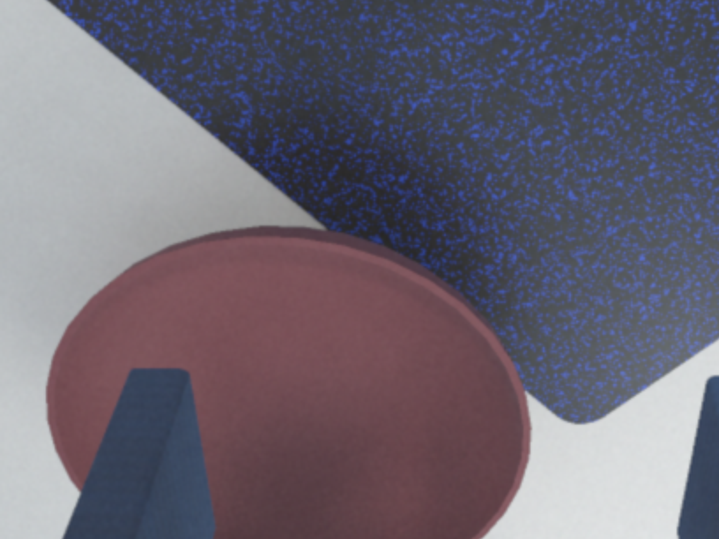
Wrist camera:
Input: How far from the camera would you say the bowl at pixel (x=311, y=404) is? Measure in inches. A rough figure will do.
Output: roughly 17 in
Input: Tell me the distance from the viewpoint to the spot at pixel (x=154, y=310). Measure in inches. A rough figure will do.
Output: roughly 16 in
Input: is the spot at pixel (x=363, y=29) behind the spot at pixel (x=244, y=391) depth-wise
Reply YES or NO.
Output: NO
Input: Compute the depth of the spot at pixel (x=594, y=502) in camera coordinates. Measure in inches. A rough figure will do.
Output: roughly 18 in
Input: Find out if the spot at pixel (x=466, y=513) is farther than 30 in from the camera
Reply YES or NO.
Output: NO
Input: Compare the depth of the spot at pixel (x=541, y=499) and the spot at pixel (x=388, y=295). Which is farther?
Output: the spot at pixel (x=541, y=499)
Input: how far apart the bowl at pixel (x=311, y=404) and the spot at pixel (x=466, y=513)
Measure in inches. A rough figure will do.
Output: roughly 3 in
Input: How far from the spot at pixel (x=363, y=29) is the spot at pixel (x=244, y=391)? Measure in inches. A rough figure will do.
Output: roughly 6 in
